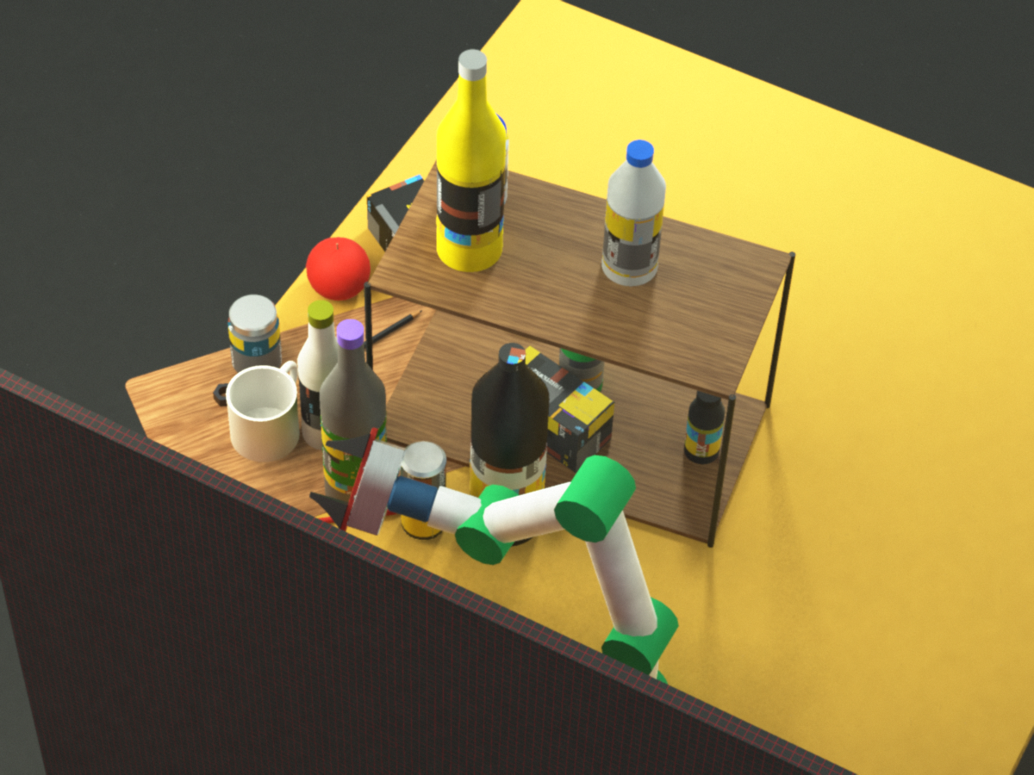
> How far off is the jar near 254,333 from whoever took this picture, in m?
roughly 3.14m
> What's the z-distance of the bottle near 349,409 from the camera, in m?
roughly 2.94m
> Quick one: depth of pixel 622,391, in m?
roughly 3.21m
> Using depth, how far is pixel 41,453 from the jar near 254,333, in m?
roughly 0.54m
